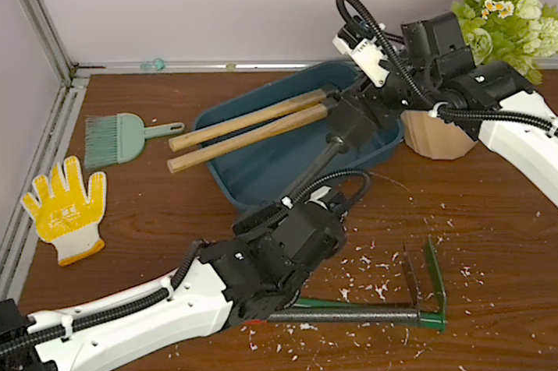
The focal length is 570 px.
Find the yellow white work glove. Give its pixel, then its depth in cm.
(69, 217), 100.4 cm
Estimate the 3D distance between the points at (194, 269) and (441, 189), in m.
0.609
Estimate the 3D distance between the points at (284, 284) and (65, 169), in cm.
62.8
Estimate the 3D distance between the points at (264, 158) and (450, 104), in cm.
57.9
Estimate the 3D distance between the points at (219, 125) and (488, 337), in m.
0.570
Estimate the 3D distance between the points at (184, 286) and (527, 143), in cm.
36.2
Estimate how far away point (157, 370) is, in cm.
84.3
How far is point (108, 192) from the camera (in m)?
1.037
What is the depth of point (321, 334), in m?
0.869
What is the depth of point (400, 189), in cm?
104.1
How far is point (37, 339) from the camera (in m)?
0.443
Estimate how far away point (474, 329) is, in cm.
87.3
